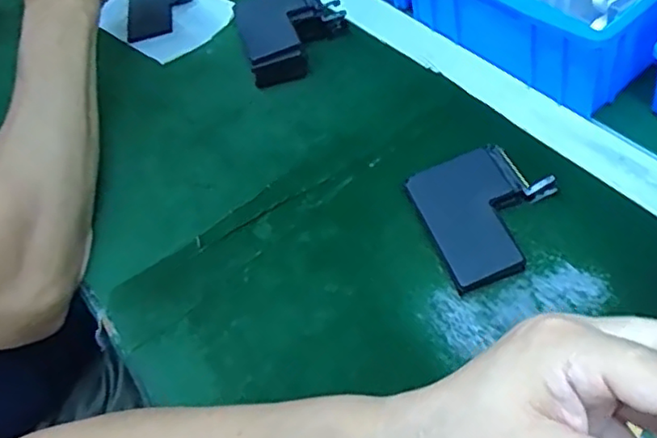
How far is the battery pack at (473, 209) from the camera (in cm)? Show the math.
Edges: (431, 239), (554, 177)
Actual span ~ 8.8 cm
Span in pixels = sqrt((554 - 431)**2 + (239 - 177)**2) = 138 px
Focal length ~ 620 px
Depth = focal length * actual span / span in pixels = 620 * 8.8 / 138 = 39.5 cm
